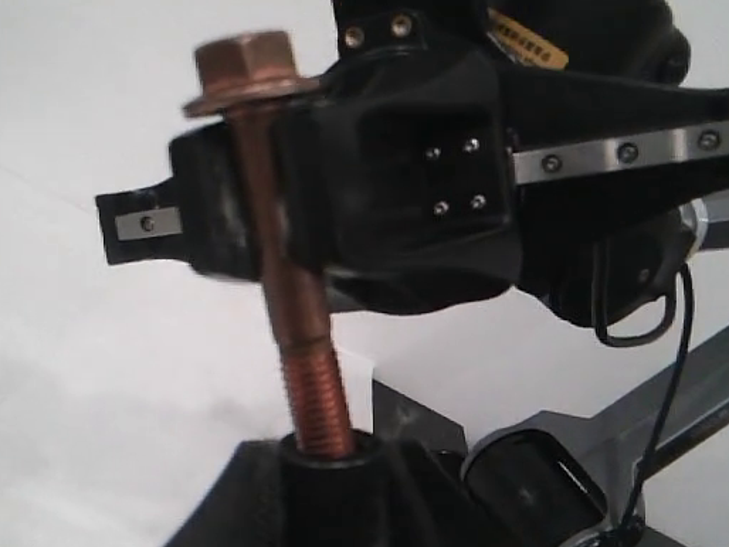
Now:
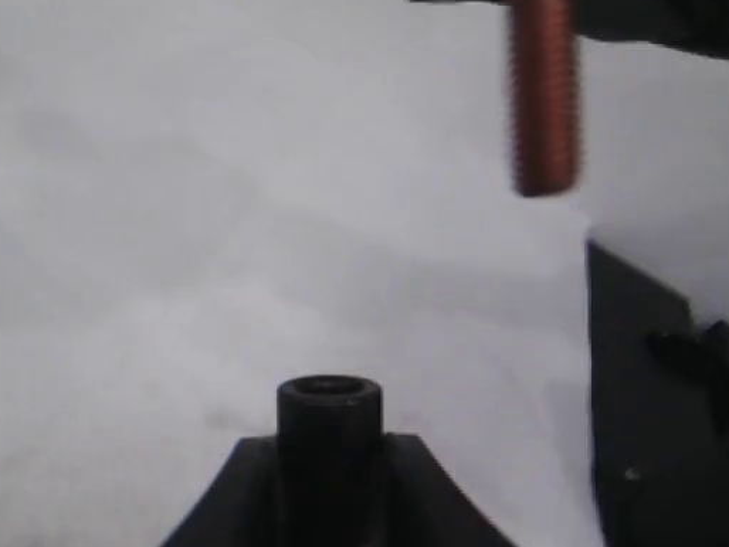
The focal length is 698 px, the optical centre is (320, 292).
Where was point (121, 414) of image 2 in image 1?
out of view
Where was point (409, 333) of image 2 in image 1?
[223, 434]
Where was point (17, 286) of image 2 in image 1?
out of view
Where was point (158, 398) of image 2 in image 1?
out of view
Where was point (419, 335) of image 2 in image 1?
[232, 435]
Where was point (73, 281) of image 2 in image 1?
out of view
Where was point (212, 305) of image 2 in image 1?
[32, 407]
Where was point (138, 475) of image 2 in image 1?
out of view
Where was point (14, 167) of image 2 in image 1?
out of view
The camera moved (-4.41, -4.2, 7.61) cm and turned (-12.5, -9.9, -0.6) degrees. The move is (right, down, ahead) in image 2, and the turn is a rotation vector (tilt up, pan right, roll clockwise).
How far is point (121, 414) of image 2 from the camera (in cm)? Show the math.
Same point in image 1: out of view, so can't triangulate
Depth ≈ 37.6 cm
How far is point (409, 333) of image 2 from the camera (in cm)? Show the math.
Same point in image 1: (223, 434)
Lens distortion: small
Corrected for the turn = (223, 434) rotated by (12.5, 9.9, 0.6) degrees = (345, 279)
Disparity in x = 345 − 409 = -64 px
Pixels from centre = 345 − 320 = 25 px
Depth = (focal length × move right − pixels from centre × move ahead) ÷ disparity = (698 × (-4.41) − 25 × 7.61) ÷ (-64) = (-3078.18 − 190.25) ÷ (-64) = -3268.43 ÷ (-64) = 51.1 cm
